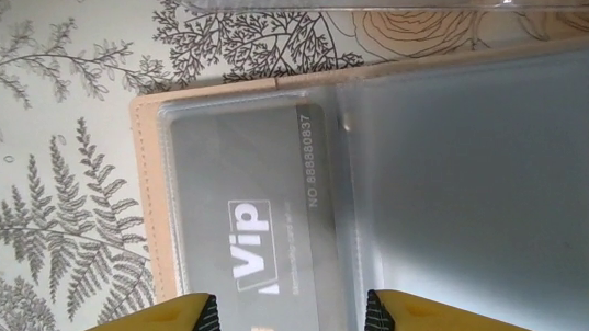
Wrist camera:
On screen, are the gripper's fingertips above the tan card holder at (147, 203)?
No.
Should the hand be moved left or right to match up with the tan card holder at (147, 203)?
Pretty sure it's left.
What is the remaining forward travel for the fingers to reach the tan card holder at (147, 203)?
About 6.8 centimeters.
